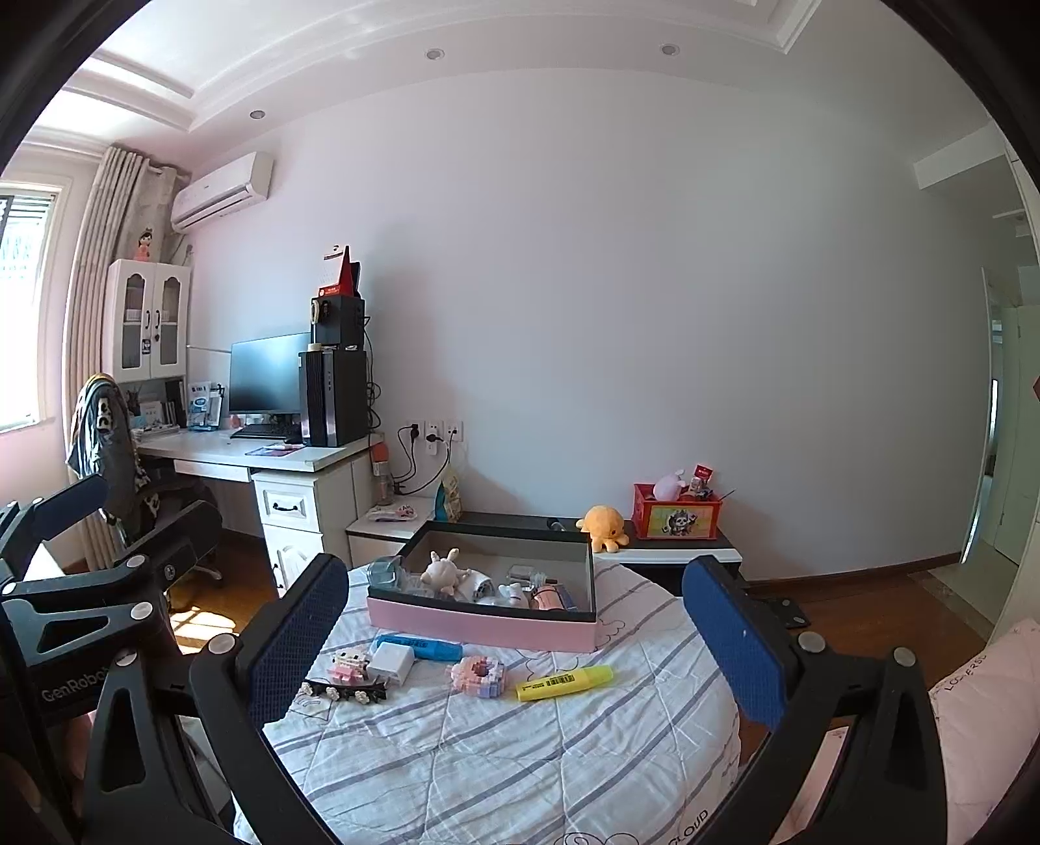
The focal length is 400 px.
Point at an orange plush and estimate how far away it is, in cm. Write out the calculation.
Location: (605, 527)
Opposite edges: (590, 508), (618, 551)
Size in pixels = √((618 - 590)² + (551 - 508)²) = 51 px
Physical size ≈ 18.8 cm
Distance from the camera = focal length · physical size / size in pixels = 400 · 18.8 / 51 = 147.5 cm
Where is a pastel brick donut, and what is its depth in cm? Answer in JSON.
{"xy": [480, 676], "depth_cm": 35.9}
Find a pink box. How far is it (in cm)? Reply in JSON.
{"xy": [481, 628], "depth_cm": 43.9}
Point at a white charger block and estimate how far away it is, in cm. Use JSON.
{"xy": [394, 660], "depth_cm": 37.5}
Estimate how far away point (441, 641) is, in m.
0.450
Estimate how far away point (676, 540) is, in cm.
142.5
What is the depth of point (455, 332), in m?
1.633
